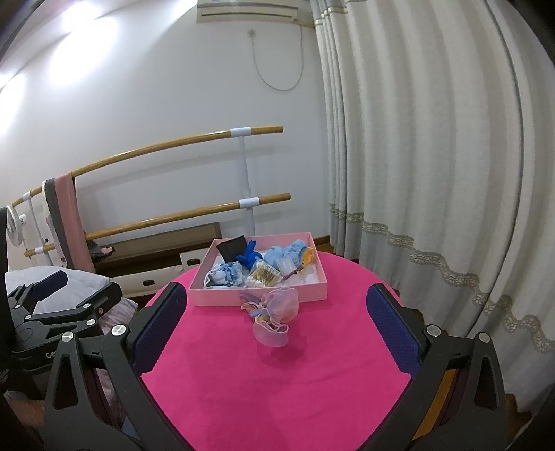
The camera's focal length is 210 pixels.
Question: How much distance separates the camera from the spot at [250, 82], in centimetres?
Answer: 136.2 cm

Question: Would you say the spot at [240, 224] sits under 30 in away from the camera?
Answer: nope

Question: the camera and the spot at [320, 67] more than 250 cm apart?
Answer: nope

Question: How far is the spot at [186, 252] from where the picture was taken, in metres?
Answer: 1.340 m

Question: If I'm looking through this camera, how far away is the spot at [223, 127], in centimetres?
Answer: 143.7 cm

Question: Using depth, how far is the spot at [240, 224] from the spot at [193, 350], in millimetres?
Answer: 1480 mm

